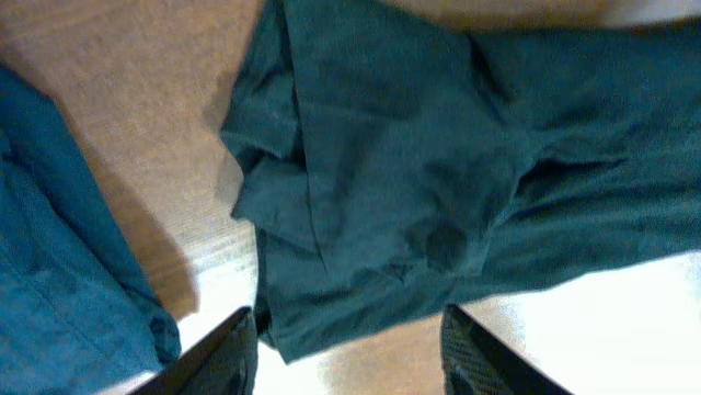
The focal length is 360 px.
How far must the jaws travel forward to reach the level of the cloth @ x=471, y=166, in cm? 13.3 centimeters
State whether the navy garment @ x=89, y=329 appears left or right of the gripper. left
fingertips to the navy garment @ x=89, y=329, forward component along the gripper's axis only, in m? 0.085 meters
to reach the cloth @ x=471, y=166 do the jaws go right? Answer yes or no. yes
